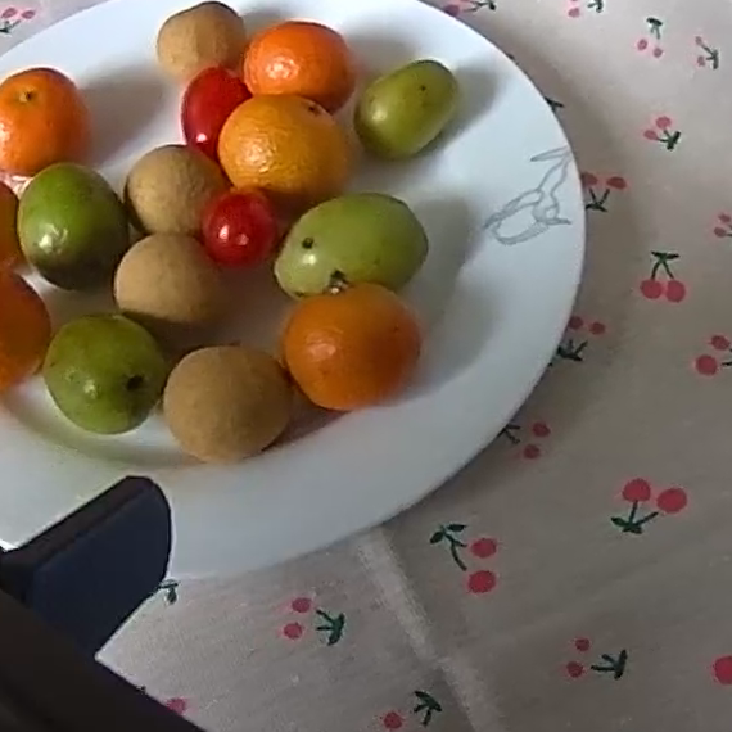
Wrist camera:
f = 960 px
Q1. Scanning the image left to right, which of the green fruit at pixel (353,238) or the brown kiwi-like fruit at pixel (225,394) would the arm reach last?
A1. the green fruit

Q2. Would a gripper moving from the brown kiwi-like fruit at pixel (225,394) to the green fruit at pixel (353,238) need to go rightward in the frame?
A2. yes

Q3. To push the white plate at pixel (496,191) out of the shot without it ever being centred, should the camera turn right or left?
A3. left

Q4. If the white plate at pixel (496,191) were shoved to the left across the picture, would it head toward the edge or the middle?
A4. the middle

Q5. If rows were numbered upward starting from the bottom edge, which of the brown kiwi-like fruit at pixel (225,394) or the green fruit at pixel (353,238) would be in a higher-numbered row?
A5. the green fruit

